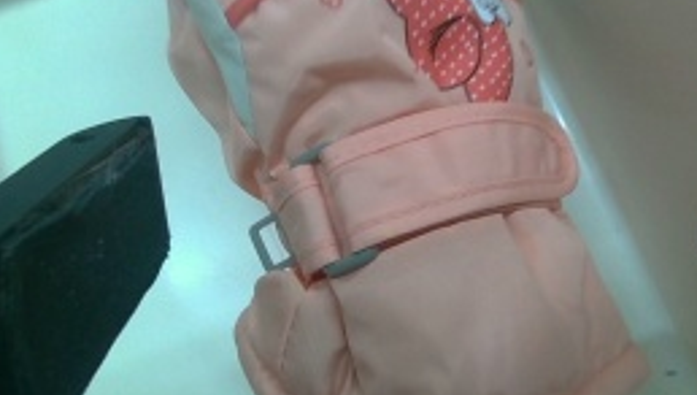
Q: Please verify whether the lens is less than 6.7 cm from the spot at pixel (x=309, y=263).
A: No
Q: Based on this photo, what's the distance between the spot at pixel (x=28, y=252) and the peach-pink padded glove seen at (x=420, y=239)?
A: 6.4 cm
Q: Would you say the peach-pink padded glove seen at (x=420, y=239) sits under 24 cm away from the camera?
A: Yes
